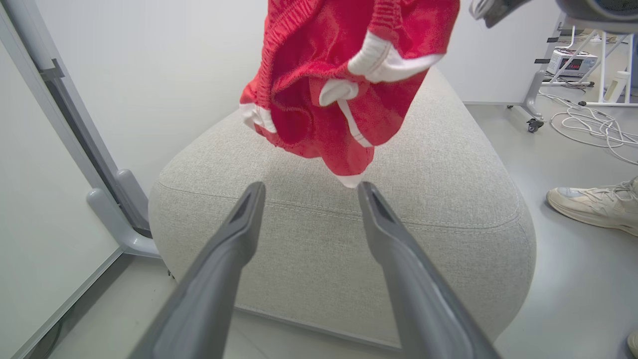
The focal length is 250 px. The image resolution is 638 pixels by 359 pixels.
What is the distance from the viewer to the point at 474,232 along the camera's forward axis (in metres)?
0.250

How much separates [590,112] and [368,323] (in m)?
1.786

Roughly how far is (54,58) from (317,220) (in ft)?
1.916

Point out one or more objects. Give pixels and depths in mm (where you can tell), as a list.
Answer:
- shorts (338, 74)
- seat (448, 165): 304 mm

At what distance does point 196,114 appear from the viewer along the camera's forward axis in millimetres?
814

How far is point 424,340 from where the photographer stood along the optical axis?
50mm

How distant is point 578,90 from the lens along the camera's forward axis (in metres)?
1.544

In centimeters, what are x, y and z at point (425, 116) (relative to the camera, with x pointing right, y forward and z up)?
(17.8, 40.4, 9.1)

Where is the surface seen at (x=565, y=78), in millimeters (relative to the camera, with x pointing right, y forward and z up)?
(1806, 1692, 675)

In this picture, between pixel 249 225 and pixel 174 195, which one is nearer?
pixel 249 225

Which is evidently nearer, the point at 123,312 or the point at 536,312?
the point at 536,312

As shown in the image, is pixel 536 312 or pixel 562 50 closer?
pixel 536 312

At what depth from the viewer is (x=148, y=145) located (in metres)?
0.648

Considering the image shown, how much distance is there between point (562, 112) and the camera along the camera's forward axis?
126.9cm

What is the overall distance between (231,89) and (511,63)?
4.214ft

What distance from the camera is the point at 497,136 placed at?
3.549 feet

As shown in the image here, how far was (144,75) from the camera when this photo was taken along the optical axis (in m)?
0.617

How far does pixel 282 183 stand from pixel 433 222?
0.598 feet
